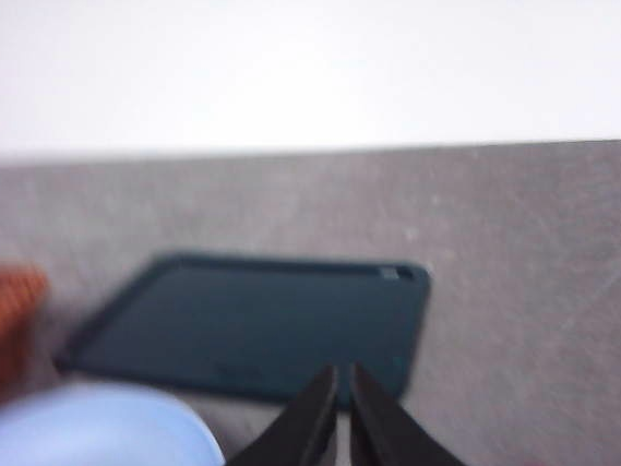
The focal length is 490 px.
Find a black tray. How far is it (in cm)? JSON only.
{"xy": [255, 326], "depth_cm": 36.8}
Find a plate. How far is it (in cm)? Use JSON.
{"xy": [92, 456], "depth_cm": 28.9}
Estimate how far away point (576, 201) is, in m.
0.510
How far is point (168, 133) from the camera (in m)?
0.821
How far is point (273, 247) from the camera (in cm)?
48.7
